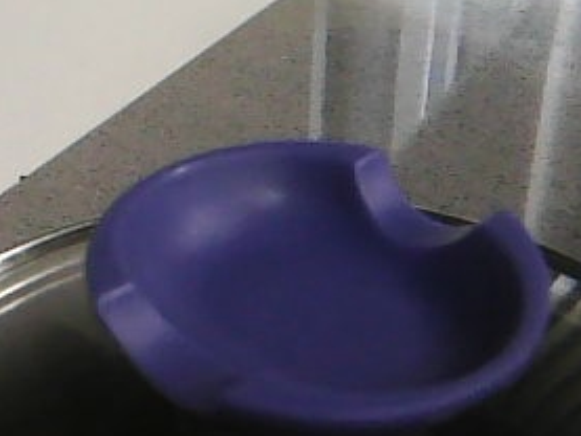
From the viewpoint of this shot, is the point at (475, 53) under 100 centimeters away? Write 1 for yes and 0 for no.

1

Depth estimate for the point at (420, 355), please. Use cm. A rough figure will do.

14

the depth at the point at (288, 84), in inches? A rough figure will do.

24

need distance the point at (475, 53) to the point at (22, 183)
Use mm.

308

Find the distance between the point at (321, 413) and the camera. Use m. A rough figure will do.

0.12

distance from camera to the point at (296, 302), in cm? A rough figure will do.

15

